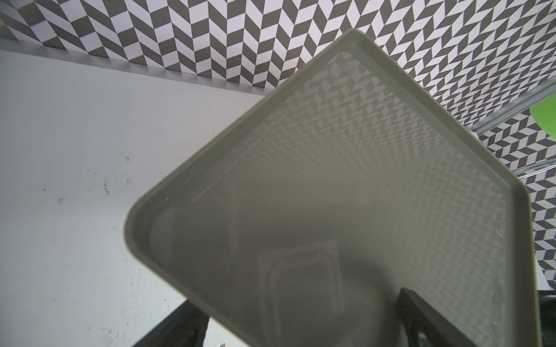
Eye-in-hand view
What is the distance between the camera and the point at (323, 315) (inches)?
3.3 inches
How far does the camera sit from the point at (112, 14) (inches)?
10.1 inches
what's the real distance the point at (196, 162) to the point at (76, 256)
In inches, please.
10.0 inches
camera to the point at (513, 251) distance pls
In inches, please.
5.4 inches
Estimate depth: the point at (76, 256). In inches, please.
8.4 inches
